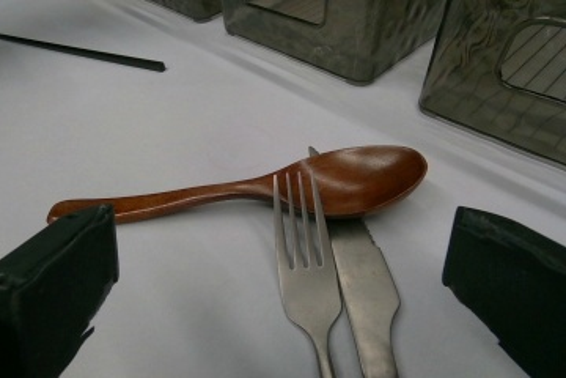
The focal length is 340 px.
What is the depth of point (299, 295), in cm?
13.6
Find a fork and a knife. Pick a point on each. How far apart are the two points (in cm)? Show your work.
Fork: at (308, 281), depth ≈ 14.0 cm
Knife: at (368, 290), depth ≈ 13.4 cm
Difference in the image plane ≈ 2.3 cm
Depth difference = 14.0 − 13.4 = 0.6 cm
Straight-line distance = √(difference in the image plane² + depth difference²) = √(2.3² + 0.6²) = 2.4 cm
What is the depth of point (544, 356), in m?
0.062
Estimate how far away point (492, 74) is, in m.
0.163
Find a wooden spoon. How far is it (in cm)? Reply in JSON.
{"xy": [367, 177], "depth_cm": 14.9}
